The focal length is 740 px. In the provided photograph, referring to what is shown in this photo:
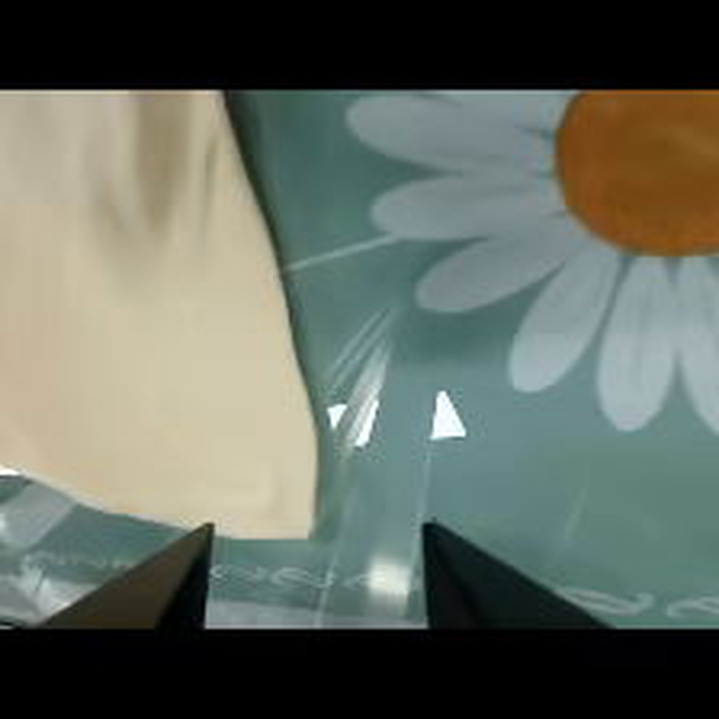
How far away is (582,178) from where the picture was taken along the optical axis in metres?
0.133

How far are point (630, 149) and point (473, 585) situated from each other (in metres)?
0.089

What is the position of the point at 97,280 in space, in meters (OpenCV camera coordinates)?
(-0.062, -0.034, 0.212)

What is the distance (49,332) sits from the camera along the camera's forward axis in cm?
23.8

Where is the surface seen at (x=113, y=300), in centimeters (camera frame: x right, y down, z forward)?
(-5.7, -2.9, 21.4)

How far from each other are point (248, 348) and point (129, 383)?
5.4 cm

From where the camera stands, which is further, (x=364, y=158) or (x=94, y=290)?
(x=94, y=290)

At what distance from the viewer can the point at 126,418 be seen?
24.5 cm

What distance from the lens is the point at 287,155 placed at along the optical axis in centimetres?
16.0

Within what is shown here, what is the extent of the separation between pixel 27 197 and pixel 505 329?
136mm

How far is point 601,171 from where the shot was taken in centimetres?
13.1

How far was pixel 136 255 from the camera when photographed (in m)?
0.198

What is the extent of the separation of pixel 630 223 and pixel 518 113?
2.8 cm

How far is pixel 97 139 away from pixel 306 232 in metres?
0.059

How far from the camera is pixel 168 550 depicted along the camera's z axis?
0.172 meters

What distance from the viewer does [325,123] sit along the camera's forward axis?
151mm

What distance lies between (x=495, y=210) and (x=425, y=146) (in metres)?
0.019

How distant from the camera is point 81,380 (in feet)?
0.806

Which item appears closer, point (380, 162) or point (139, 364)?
point (380, 162)

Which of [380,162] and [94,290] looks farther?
[94,290]

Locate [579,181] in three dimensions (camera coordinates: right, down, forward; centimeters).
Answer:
(4.8, -4.0, 13.4)
